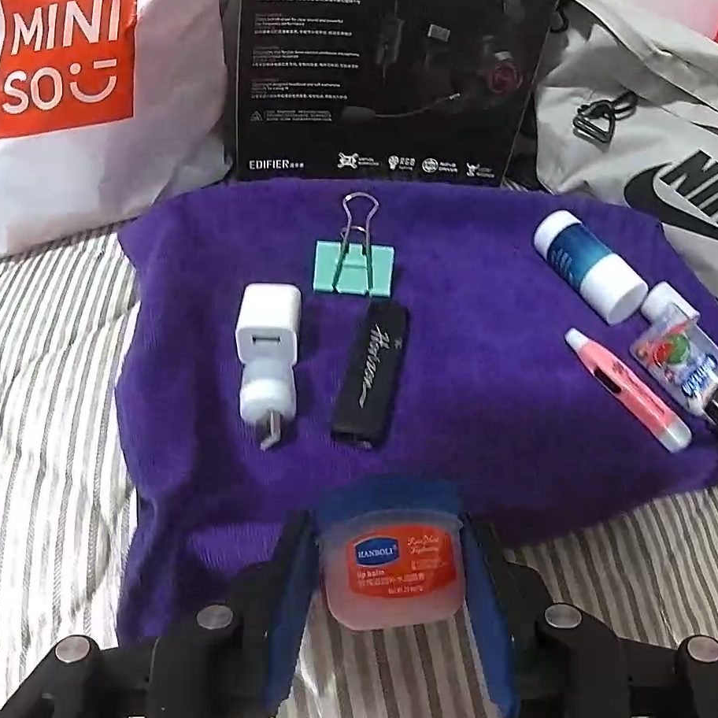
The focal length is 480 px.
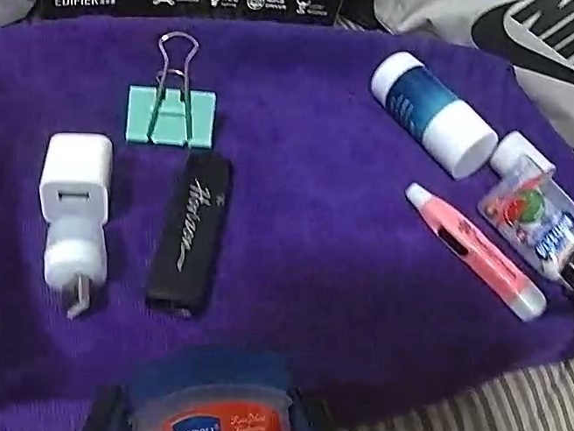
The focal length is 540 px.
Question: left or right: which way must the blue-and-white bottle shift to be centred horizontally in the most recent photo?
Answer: Left.

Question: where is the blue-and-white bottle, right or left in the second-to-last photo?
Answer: Right.

